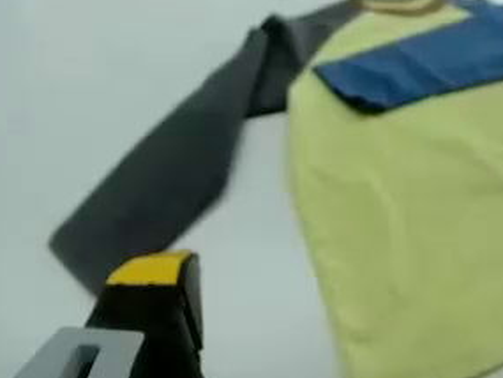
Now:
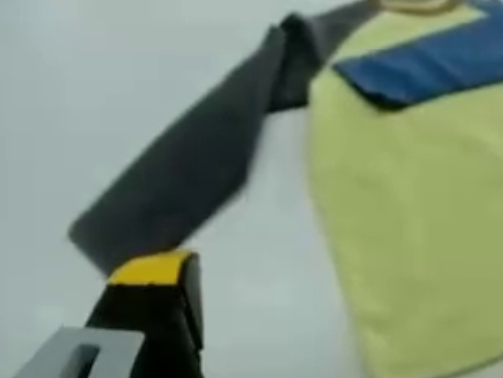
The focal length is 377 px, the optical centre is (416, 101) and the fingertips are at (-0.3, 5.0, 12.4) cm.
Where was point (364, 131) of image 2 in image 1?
[345, 136]
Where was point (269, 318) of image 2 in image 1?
[251, 332]
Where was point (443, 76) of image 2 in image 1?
[427, 79]
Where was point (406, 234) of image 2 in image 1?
[390, 242]
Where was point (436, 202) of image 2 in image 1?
[421, 209]
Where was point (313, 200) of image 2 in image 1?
[294, 208]
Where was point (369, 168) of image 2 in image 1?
[351, 175]
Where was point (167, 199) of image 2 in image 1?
[143, 209]
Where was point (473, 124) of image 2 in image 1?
[459, 128]
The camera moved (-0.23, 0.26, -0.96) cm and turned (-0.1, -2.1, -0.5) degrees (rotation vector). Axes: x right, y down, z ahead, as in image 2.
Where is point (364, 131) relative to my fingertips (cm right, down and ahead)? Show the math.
Same point in image 1: (345, 136)
Lens distortion: small
Corrected for the turn = (345, 136) rotated by (0.1, 2.1, 0.5) degrees = (359, 135)
Shift in x = 359 - 364 = -5 px, too small to triangulate
Estimated depth ≈ 30.3 cm
Right of the camera = (x - centre x) × depth / focal length = (364 - 416) × 30.3 / 377 = -4.2 cm
Down from the camera = (y - centre y) × depth / focal length = (131 - 101) × 30.3 / 377 = 2.4 cm
Offset = (right, down, depth) - fingertips = (-4.2, 2.4, 30.3) - (-0.3, 5.0, 12.4) = (-3.9, -2.6, 17.9) cm
Between the fingers? no
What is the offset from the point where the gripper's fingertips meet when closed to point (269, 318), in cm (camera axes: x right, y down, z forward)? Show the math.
Same point in image 1: (251, 332)
Lens distortion: too large to triangulate
Estimated depth ≈ 17.9 cm
Right of the camera ≈ -8.5 cm
Down from the camera ≈ 12.5 cm
Offset = (right, down, depth) - fingertips = (-8.5, 12.5, 17.9) - (-0.3, 5.0, 12.4) = (-8.2, 7.5, 5.5) cm
Between the fingers? no
